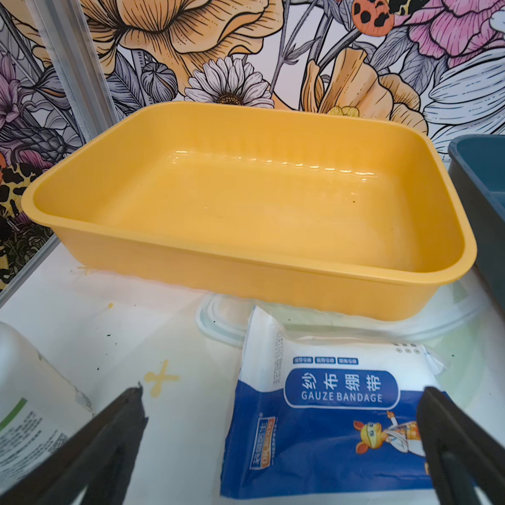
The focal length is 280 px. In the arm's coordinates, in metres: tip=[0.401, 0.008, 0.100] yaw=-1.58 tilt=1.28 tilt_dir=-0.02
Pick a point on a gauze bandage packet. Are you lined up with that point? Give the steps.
Gauze bandage packet: pixel (326, 419)
Spot straight below the gripper: (280, 458)
Gap right in the image ≈ 0.025 m
Gap up in the image ≈ 0.014 m
Image right, in the arm's axes = (cos(yaw), sin(yaw)) = (cos(-1.58), sin(-1.58)) = (-0.009, -1.000)
Image up, in the arm's axes = (-sin(yaw), cos(yaw)) = (1.000, -0.009)
Move = gap right × image right + gap up × image up = 0.025 × (-0.009, -1.000) + 0.014 × (1.000, -0.009) = (0.014, -0.025) m
Goal = tip + move = (0.401, 0.008) + (0.014, -0.025) = (0.415, -0.017) m
Length of the move = √(0.014² + (-0.025)²) = 0.029 m
Lined up (within 0.02 m)? 0.029 ≥ 0.02, so no
